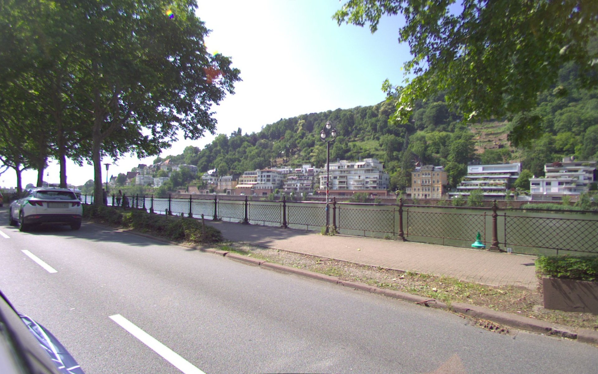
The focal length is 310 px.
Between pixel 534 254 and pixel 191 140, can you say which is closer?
pixel 534 254

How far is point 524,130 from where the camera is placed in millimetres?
6991

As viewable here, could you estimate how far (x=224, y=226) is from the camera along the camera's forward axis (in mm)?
14170

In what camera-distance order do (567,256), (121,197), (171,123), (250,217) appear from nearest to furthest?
(567,256) → (250,217) → (121,197) → (171,123)

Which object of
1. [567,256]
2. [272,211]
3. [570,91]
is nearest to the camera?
[567,256]

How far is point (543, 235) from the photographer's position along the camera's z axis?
7325mm

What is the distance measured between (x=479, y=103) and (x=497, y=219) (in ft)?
9.65

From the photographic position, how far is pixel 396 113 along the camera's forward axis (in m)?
8.42

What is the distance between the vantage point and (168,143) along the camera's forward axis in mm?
33046

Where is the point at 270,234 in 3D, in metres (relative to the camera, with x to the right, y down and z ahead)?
(-0.85, 1.70, 11.12)

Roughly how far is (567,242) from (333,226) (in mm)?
6307

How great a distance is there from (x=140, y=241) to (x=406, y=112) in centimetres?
908

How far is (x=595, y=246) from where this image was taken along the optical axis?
22.1 feet

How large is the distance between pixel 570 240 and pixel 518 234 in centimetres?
97

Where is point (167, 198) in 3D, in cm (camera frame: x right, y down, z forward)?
(-798, 77, 1960)

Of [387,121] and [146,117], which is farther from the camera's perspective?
[146,117]

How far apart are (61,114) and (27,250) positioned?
2671 cm

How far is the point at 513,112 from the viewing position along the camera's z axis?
26.1 feet

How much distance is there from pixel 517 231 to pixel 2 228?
17609mm

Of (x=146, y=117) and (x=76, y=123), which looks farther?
(x=76, y=123)

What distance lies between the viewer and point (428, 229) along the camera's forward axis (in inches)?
365

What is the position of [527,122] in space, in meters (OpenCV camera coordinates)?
(5.40, -1.42, 7.20)

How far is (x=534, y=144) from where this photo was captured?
7.26 meters
